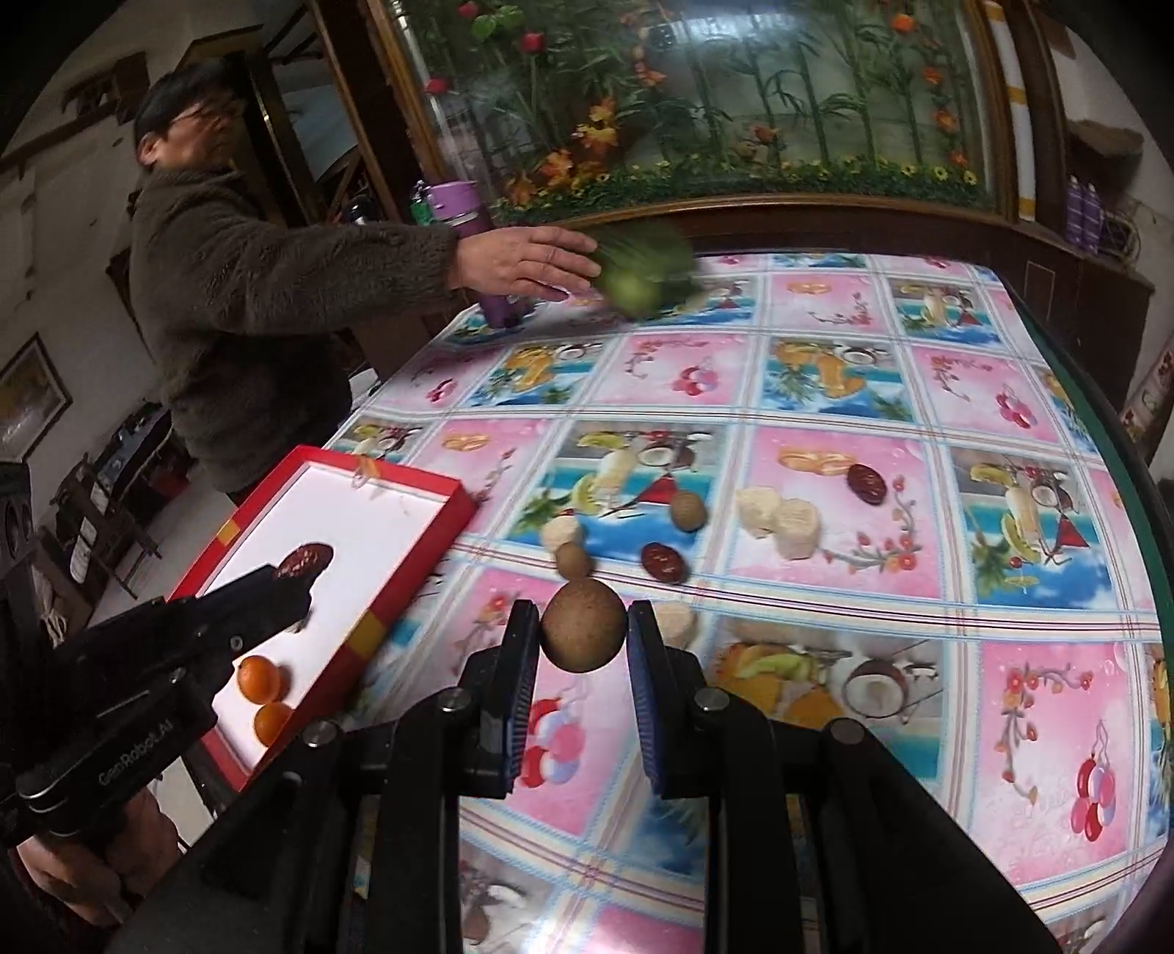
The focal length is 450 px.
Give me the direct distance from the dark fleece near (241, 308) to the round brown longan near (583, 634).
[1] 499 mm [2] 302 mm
[1]

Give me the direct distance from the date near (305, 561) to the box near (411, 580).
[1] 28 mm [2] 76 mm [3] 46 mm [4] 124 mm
[4]

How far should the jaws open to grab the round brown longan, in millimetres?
22 mm.

